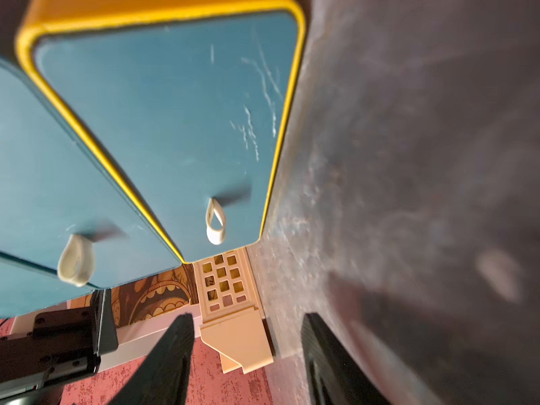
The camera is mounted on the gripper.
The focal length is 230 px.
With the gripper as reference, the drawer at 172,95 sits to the left.
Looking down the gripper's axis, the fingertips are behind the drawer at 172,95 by 1.1 centimeters.
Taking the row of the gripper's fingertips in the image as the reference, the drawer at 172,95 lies above it.
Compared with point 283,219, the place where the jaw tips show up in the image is lower.
